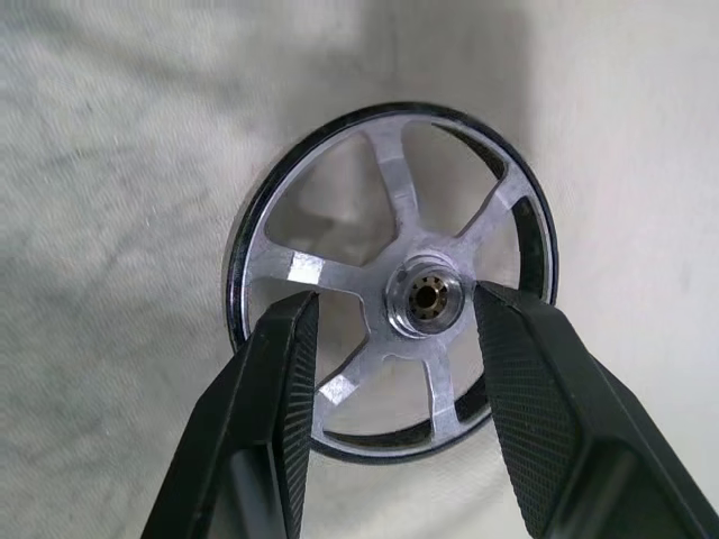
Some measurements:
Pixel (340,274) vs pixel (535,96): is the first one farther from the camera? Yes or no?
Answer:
No.
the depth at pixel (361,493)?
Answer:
About 5.0 inches.
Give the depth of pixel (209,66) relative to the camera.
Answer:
About 4.0 inches.
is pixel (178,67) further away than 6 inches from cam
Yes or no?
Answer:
No.
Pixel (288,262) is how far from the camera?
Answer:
About 4.0 inches.
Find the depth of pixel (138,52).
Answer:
About 3.7 inches.
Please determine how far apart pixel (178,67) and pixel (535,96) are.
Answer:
About 4.0 inches.
